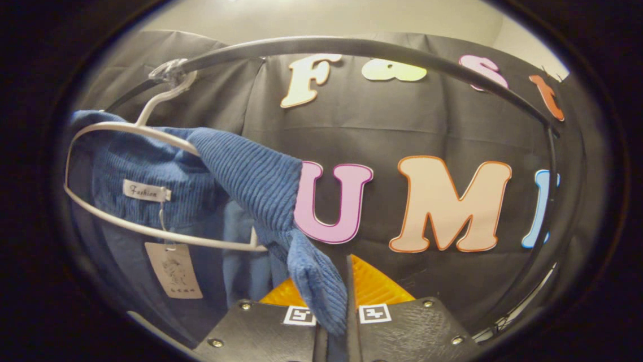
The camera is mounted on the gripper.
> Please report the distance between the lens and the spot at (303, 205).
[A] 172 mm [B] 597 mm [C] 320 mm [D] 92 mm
[B]
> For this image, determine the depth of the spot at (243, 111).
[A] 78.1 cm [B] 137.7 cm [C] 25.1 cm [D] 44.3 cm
[A]
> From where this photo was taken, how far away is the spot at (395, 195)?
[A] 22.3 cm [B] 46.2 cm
[B]
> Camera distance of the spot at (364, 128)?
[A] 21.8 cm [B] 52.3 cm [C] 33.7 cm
[B]
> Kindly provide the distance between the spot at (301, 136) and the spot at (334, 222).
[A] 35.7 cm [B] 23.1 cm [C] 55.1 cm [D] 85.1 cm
[A]
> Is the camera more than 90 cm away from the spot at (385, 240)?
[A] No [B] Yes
[A]
